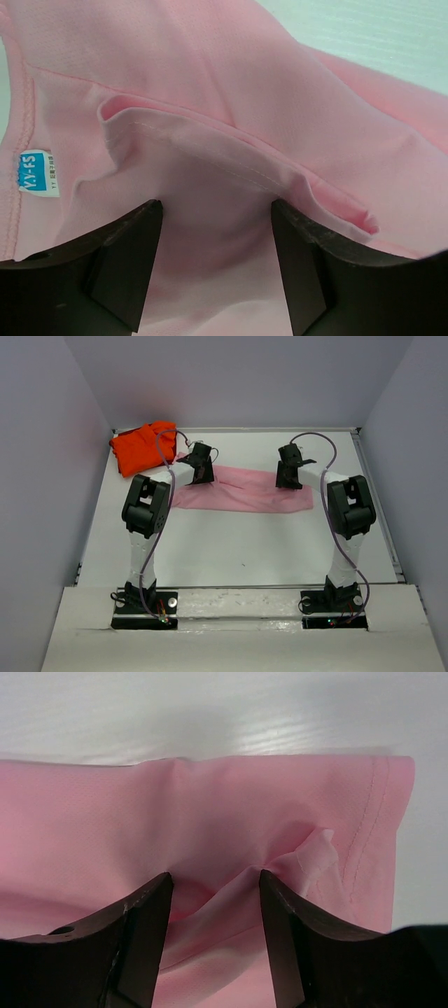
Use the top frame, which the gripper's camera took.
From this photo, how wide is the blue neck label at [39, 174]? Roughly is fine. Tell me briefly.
Around 0.02 metres, I'd say.
